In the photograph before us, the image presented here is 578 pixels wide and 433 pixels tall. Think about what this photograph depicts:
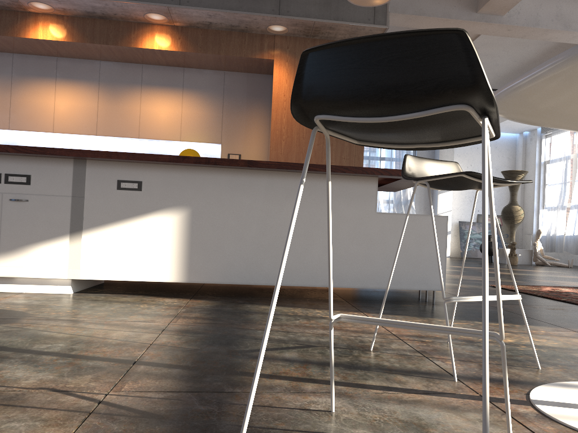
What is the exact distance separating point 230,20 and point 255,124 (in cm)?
128

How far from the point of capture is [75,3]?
5.05m

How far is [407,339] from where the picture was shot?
235cm

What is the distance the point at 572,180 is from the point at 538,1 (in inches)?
323

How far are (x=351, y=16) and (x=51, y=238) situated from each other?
145 inches

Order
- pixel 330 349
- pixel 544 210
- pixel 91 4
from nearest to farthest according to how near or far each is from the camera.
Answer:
pixel 330 349 < pixel 91 4 < pixel 544 210

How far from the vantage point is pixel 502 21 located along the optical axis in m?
6.56

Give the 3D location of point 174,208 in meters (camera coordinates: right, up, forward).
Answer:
(-0.93, 0.13, 3.42)

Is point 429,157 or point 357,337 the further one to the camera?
point 429,157

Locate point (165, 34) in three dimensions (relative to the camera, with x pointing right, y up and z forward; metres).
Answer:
(-1.59, 2.12, 5.49)

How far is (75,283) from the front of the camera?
347cm

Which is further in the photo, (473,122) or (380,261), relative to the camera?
(380,261)

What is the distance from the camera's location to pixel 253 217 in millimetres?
3489

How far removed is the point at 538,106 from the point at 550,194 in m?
14.1

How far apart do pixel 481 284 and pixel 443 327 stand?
16.0 feet

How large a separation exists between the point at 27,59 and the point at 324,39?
3459 millimetres

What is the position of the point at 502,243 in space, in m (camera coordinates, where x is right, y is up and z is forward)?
(0.78, -0.07, 2.03)

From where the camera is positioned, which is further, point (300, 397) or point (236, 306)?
point (236, 306)

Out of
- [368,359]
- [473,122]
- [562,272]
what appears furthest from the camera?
[562,272]

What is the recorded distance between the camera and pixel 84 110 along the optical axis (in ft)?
19.4

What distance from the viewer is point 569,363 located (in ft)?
6.58

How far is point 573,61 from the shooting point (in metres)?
1.20

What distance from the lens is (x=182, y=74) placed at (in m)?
6.04
